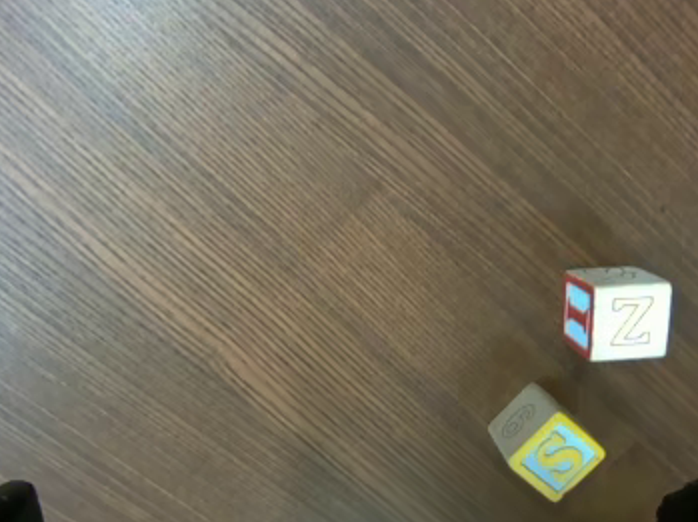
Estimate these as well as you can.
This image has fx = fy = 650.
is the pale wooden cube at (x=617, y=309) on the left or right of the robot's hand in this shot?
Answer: Right
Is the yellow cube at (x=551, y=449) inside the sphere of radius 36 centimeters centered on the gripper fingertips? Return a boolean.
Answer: True
